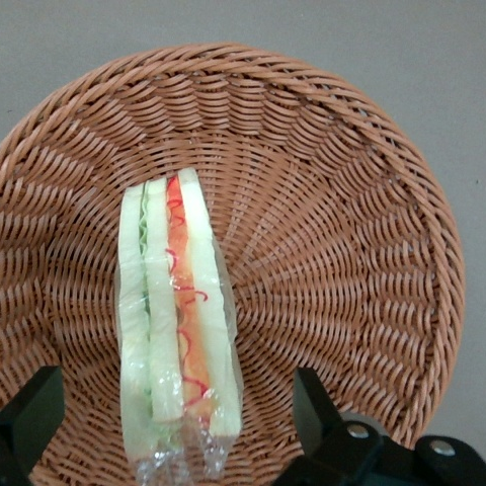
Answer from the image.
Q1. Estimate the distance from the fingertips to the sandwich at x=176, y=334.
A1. About 16 millimetres straight-line.

